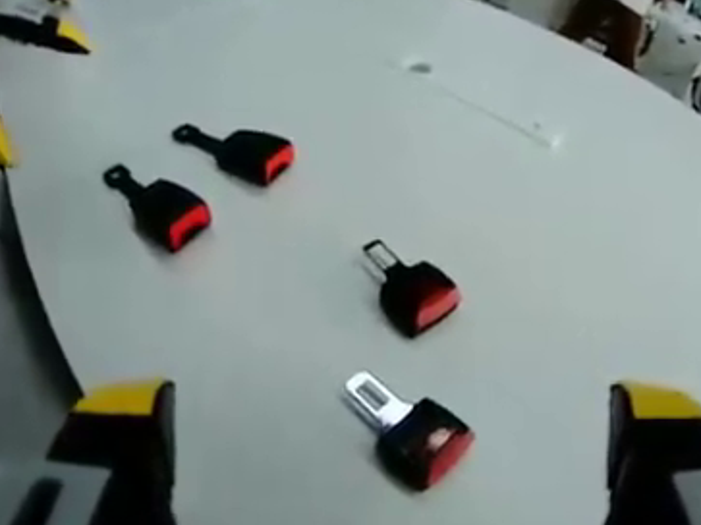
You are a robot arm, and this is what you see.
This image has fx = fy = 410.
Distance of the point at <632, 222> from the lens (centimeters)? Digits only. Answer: 41.2
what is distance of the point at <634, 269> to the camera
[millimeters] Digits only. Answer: 365
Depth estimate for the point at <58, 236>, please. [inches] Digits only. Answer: 12.9
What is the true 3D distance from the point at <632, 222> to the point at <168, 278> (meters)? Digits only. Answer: 0.507
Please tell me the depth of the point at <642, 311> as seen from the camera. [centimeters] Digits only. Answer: 33.2
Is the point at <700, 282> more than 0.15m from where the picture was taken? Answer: yep
